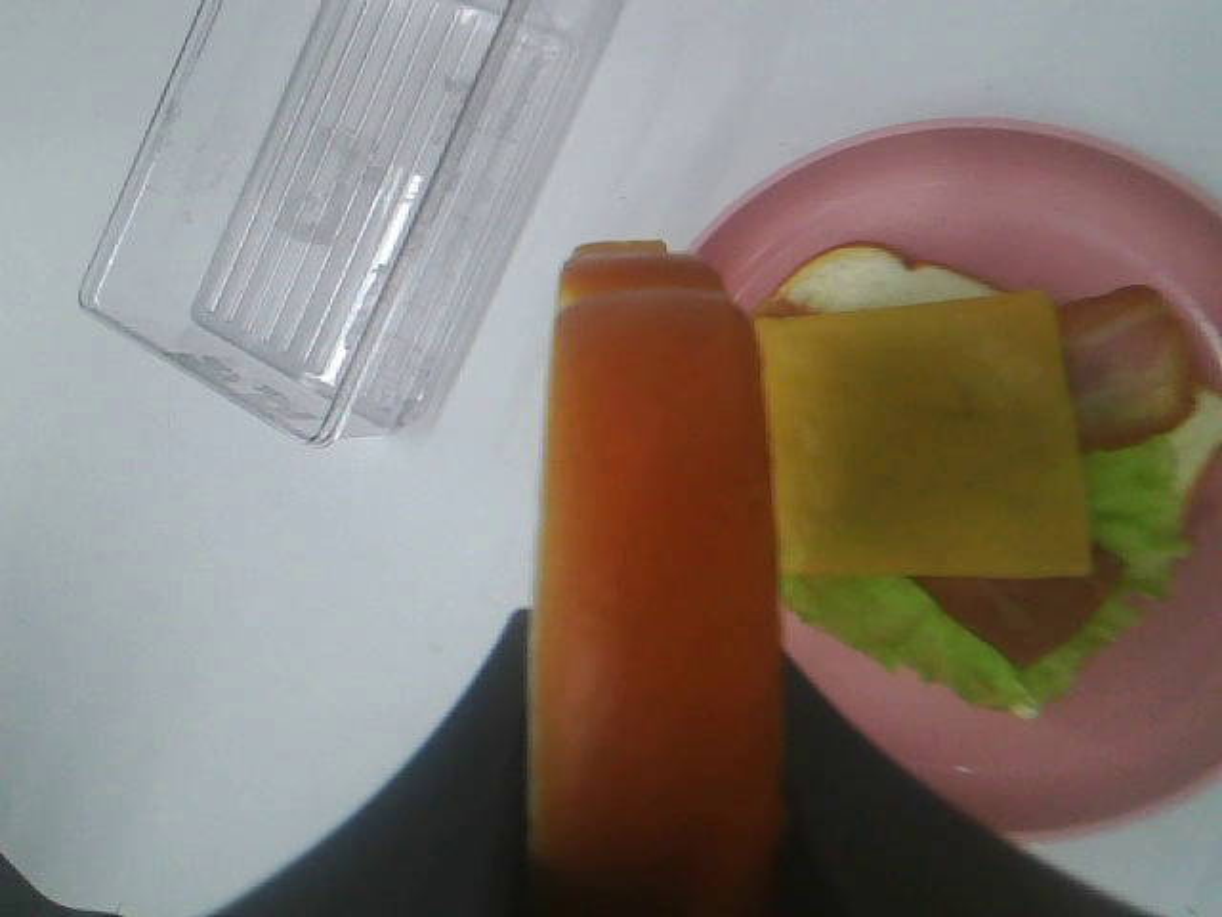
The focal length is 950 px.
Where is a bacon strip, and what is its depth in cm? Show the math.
Position in the image: (1127, 342)
Opposite edges: (1115, 291), (1144, 437)
Size in pixels = √((1144 - 1115)² + (437 - 291)²) = 149 px
Real size ≈ 4.1 cm
Depth = focal length × real size / size in pixels = 950 × 4.1 / 149 = 26.1 cm
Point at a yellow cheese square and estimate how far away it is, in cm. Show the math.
Position in the image: (927, 459)
Opposite edges: (910, 306), (937, 574)
Size in pixels = √((937 - 910)² + (574 - 306)²) = 269 px
Real size ≈ 7.8 cm
Depth = focal length × real size / size in pixels = 950 × 7.8 / 269 = 27.5 cm
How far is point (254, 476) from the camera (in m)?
0.406
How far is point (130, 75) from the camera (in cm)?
44.7
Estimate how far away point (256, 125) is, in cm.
41.7
